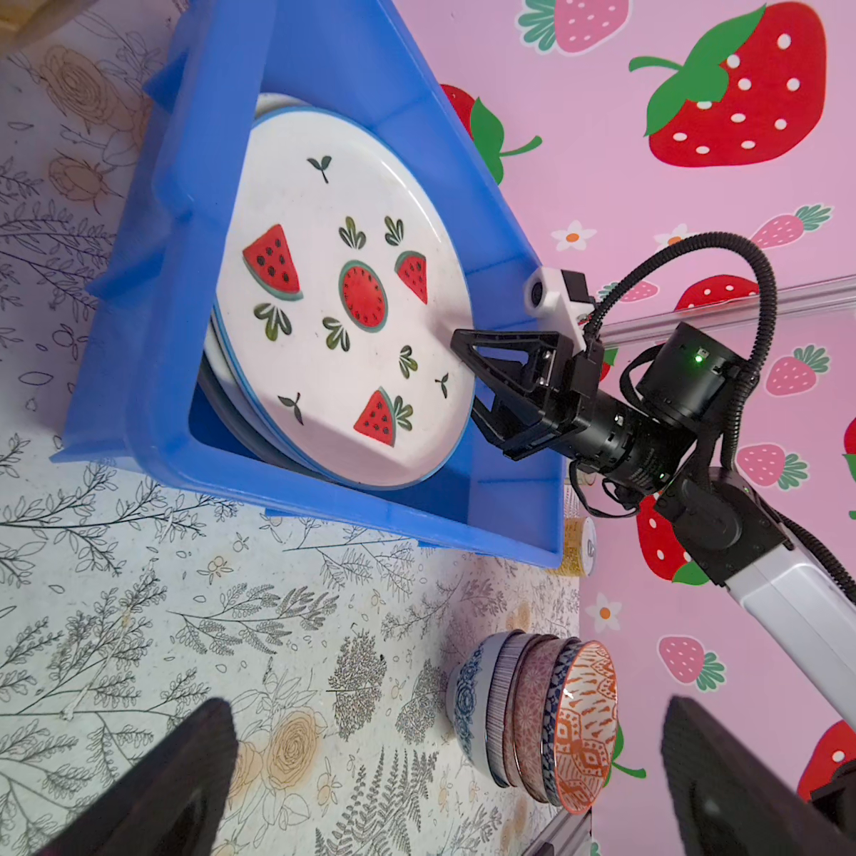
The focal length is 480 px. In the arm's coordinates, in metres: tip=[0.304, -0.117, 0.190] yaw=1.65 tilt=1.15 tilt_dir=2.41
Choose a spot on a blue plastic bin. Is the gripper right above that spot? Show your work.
Blue plastic bin: pixel (332, 51)
Spot straight below the gripper: (42, 647)
Offset right in the picture ≈ 0.058 m
Offset up in the picture ≈ 0.279 m
Picture right, in the arm's axes = (cos(yaw), sin(yaw)) = (cos(1.65), sin(1.65)) = (-0.079, 0.997)
Picture up, in the arm's axes = (-sin(yaw), cos(yaw)) = (-0.997, -0.079)
Move = offset right * picture right + offset up * picture up = 0.058 * (-0.079, 0.997) + 0.279 * (-0.997, -0.079) = (-0.283, 0.036) m
Goal = tip + move = (0.304, -0.117) + (-0.283, 0.036) = (0.021, -0.081) m
Length of the move = sqrt((-0.283)^2 + 0.036^2) = 0.285 m
Lined up (within 0.02 m)? 0.285 >= 0.02, so no
